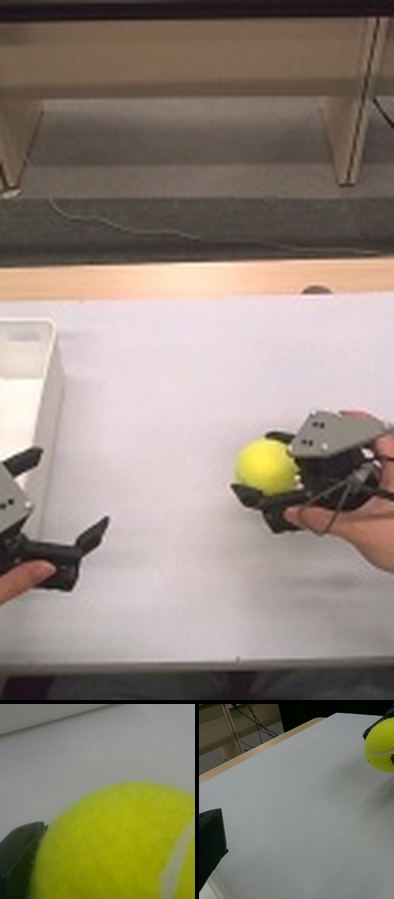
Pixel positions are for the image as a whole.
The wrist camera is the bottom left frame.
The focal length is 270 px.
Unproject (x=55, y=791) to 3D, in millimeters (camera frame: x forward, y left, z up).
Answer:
(242, 37, 8)

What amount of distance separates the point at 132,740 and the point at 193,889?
0.254m

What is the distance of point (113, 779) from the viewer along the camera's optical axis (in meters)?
0.255

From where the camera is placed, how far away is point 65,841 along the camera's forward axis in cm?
7.1

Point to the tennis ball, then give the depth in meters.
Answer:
(144, 879), 0.063 meters

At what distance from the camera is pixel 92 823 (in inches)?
2.79

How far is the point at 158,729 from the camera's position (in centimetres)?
31.8

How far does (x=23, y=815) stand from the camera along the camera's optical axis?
0.729ft

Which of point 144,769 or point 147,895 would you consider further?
point 144,769

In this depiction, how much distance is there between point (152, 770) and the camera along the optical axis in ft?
0.867

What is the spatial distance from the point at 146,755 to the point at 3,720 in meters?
0.151

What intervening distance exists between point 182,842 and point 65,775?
0.201 metres

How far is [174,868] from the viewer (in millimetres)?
64

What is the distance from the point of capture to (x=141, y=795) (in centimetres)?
7.7

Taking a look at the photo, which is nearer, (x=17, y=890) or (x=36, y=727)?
(x=17, y=890)

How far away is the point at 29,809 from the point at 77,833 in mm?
165

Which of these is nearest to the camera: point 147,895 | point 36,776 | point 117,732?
point 147,895

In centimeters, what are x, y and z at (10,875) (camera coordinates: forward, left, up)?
(6.7, 2.2, -1.9)
